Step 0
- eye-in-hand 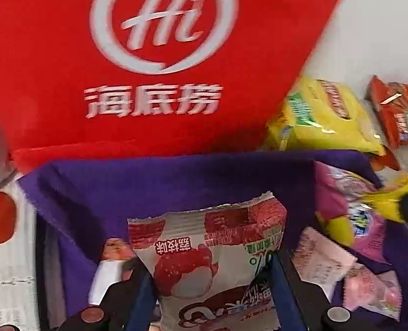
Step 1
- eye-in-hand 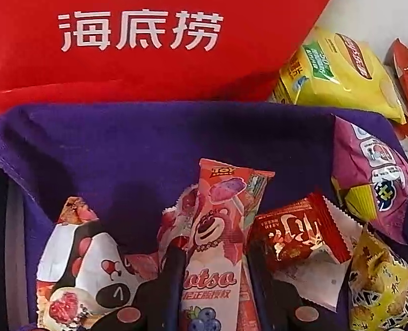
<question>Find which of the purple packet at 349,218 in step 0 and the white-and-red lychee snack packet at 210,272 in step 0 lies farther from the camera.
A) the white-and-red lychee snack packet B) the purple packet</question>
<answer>B)</answer>
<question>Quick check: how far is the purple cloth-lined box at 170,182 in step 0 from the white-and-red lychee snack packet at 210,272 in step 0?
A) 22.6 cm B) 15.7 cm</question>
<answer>B)</answer>
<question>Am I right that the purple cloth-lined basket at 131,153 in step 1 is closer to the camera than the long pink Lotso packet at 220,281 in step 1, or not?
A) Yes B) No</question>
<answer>B)</answer>
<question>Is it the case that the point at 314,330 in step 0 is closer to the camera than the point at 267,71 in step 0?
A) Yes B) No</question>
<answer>A)</answer>
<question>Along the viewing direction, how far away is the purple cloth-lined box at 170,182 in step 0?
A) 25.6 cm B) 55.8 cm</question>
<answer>A)</answer>
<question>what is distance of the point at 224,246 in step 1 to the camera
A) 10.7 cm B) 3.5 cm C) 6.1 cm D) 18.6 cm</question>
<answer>A)</answer>
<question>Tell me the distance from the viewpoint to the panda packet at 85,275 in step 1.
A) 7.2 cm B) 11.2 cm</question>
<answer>B)</answer>
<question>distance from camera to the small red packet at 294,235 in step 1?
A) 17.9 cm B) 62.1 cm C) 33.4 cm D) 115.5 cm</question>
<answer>A)</answer>
